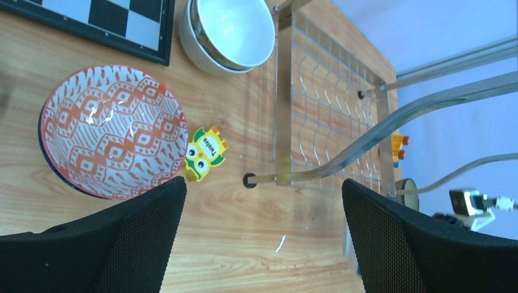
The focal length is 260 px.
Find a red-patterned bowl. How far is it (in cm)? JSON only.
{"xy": [112, 132], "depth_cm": 26.2}
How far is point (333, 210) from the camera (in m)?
0.550
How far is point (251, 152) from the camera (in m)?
0.417
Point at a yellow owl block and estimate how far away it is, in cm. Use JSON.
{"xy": [207, 146], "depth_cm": 34.3}
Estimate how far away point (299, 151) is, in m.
0.500
